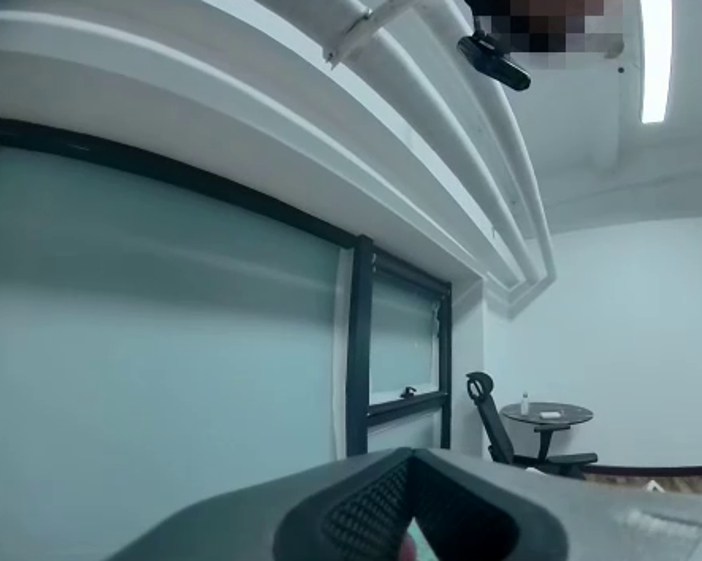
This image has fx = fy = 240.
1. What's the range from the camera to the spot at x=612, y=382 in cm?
around 114 centimetres
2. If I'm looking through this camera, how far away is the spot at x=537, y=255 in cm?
around 201 centimetres
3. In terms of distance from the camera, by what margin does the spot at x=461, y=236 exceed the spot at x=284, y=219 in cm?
around 43 centimetres
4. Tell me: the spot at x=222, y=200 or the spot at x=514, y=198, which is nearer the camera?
the spot at x=222, y=200
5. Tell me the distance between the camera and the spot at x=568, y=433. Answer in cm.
around 128 centimetres
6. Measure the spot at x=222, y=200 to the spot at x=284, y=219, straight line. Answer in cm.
around 24 centimetres
